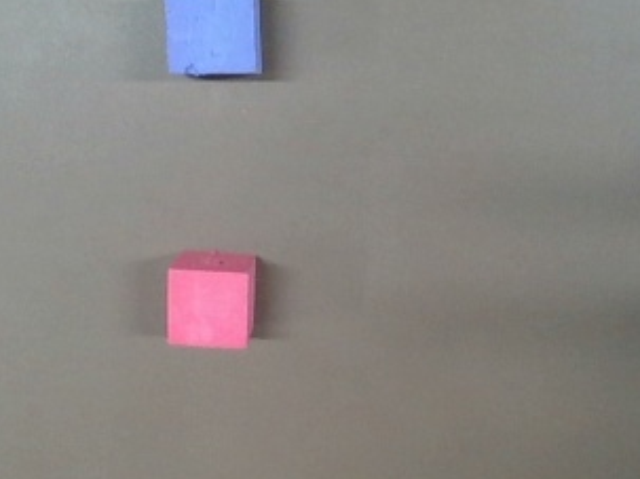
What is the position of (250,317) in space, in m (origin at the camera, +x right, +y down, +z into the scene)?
(-0.053, 0.059, 0.614)

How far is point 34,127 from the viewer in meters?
0.637

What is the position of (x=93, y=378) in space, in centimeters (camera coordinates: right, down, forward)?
(-18.9, 11.7, 67.7)

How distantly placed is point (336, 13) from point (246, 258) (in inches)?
7.85

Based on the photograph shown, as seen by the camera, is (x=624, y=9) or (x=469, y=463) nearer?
(x=624, y=9)

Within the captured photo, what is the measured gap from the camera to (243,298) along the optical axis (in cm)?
60.1

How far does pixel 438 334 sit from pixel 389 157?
15.0cm

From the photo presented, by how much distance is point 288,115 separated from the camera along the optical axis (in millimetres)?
634

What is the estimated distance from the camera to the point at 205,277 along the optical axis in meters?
0.600

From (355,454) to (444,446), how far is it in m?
0.075

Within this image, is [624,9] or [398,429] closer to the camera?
[624,9]

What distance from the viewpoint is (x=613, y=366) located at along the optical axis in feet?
2.204

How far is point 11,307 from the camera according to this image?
0.665m

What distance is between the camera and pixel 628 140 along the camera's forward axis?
0.637 m

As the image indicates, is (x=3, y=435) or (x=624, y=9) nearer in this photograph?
(x=624, y=9)

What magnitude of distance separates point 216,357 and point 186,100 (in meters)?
0.210

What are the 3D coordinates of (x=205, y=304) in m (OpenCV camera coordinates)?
(-0.085, 0.049, 0.604)

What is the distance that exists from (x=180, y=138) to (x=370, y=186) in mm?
153

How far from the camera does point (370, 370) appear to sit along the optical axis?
0.673 metres

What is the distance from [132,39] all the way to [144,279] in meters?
0.189

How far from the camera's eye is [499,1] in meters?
0.618
